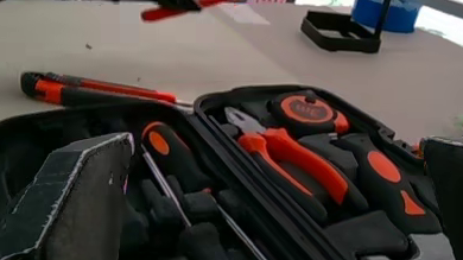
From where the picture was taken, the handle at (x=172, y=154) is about 31.6 cm away.
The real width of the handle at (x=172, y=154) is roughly 2.3 cm.
